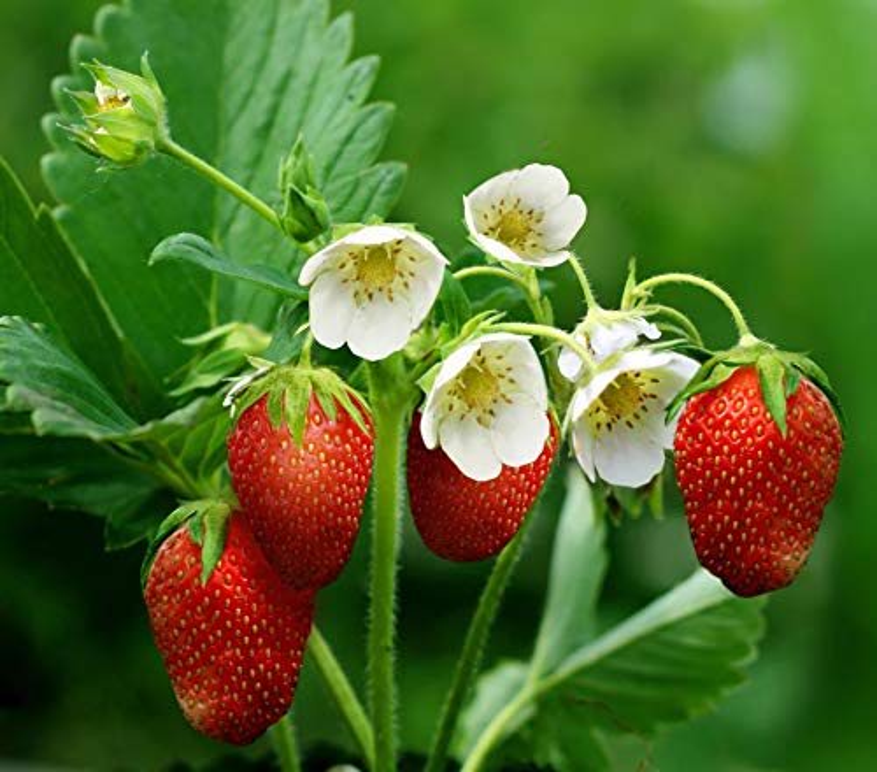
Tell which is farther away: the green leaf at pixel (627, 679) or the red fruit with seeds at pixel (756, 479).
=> green leaf
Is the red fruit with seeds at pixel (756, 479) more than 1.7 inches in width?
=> no
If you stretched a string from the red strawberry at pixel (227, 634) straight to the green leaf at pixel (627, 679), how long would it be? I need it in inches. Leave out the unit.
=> 5.6
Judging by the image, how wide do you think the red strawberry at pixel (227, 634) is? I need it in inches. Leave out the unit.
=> 1.0
